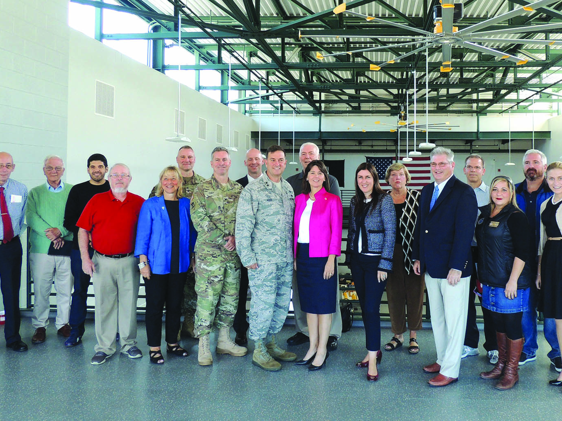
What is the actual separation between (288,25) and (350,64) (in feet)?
9.72

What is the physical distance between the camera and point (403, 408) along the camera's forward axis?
263 cm

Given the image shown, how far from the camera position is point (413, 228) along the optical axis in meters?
3.43

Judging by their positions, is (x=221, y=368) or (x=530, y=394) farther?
(x=221, y=368)

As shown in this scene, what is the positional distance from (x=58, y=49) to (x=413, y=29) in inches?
170

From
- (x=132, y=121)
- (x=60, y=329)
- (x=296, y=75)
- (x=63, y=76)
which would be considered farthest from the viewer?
(x=296, y=75)

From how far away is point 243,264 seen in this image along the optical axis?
3181 millimetres

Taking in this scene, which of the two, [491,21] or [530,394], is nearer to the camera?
[530,394]

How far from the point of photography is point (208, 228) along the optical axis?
336 cm

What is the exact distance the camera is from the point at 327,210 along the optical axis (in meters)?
3.20

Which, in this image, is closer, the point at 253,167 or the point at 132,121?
the point at 253,167

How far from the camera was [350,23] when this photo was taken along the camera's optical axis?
9.11m

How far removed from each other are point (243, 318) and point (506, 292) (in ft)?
7.04

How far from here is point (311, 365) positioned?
10.7ft

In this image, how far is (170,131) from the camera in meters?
10.5

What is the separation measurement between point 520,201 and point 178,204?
108 inches

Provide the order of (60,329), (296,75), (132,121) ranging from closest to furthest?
(60,329), (132,121), (296,75)

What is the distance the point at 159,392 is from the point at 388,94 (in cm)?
1768

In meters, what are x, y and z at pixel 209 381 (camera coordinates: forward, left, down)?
(3.09, 0.50, 1.20)

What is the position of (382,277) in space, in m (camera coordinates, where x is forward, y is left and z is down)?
(3.06, -0.72, 0.48)

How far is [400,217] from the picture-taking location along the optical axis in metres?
3.45

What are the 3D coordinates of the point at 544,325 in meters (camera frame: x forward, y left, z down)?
(3.28, -2.05, 0.89)

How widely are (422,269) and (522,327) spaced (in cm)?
102
